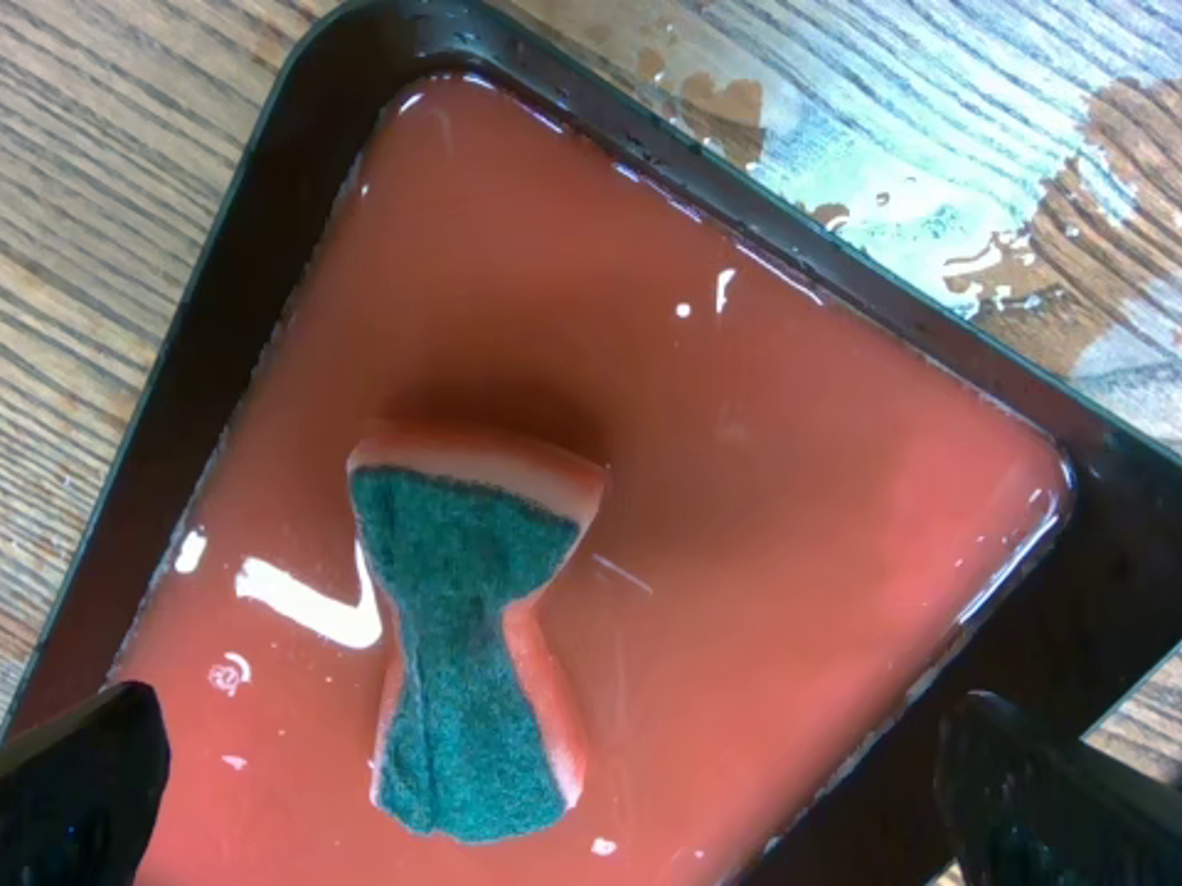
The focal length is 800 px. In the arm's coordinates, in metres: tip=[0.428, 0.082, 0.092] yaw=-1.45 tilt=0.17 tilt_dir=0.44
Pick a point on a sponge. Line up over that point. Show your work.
Sponge: pixel (478, 500)
Where the gripper would land: (568, 512)
Gap right in the image: about -0.018 m
Gap up in the image: about 0.002 m
Image right, in the arm's axes = (cos(yaw), sin(yaw)) = (cos(-1.45), sin(-1.45)) = (0.121, -0.993)
Image up, in the arm's axes = (-sin(yaw), cos(yaw)) = (0.993, 0.121)
Move = gap right * image right + gap up * image up = -0.018 * (0.121, -0.993) + 0.002 * (0.993, 0.121) = (0.000, 0.018) m
Target = tip + move = (0.428, 0.082) + (0.000, 0.018) = (0.428, 0.100) m
Distance to move = sqrt(0.000^2 + 0.018^2) = 0.018 m
Lined up before moving (within 0.02 m)? 0.018 < 0.02, so yes
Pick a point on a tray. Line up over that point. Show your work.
Tray: pixel (1097, 614)
Where the gripper would land: (568, 512)
Gap right in the image: about 0.116 m
Gap up in the image: about -0.025 m
Image right, in the arm's axes = (cos(yaw), sin(yaw)) = (cos(-1.45), sin(-1.45)) = (0.121, -0.993)
Image up, in the arm's axes = (-sin(yaw), cos(yaw)) = (0.993, 0.121)
Move = gap right * image right + gap up * image up = 0.116 * (0.121, -0.993) + (-0.025) * (0.993, 0.121) = (-0.011, -0.118) m
Target = tip + move = (0.428, 0.082) + (-0.011, -0.118) = (0.417, -0.036) m
Distance to move = sqrt((-0.011)^2 + (-0.118)^2) = 0.119 m
Lined up before moving (within 0.02 m)? 0.119 >= 0.02, so no
